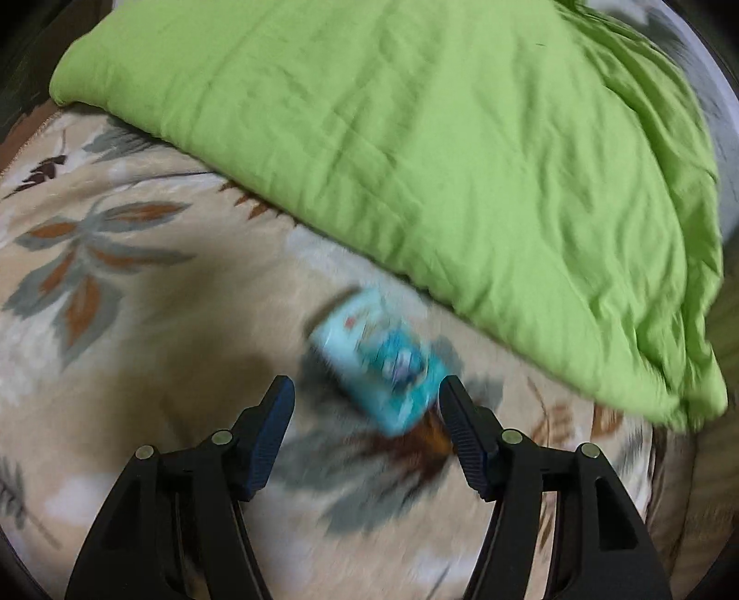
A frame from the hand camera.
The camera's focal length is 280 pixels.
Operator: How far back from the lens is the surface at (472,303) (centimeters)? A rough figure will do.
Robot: Its depth is about 19 centimetres.
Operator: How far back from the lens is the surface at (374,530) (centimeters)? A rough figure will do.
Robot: Its depth is about 13 centimetres.
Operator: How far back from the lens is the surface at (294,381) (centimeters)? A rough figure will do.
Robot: Its depth is about 15 centimetres.
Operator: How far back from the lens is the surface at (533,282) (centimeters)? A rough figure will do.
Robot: Its depth is about 20 centimetres.
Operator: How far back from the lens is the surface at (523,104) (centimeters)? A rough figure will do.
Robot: Its depth is about 16 centimetres.
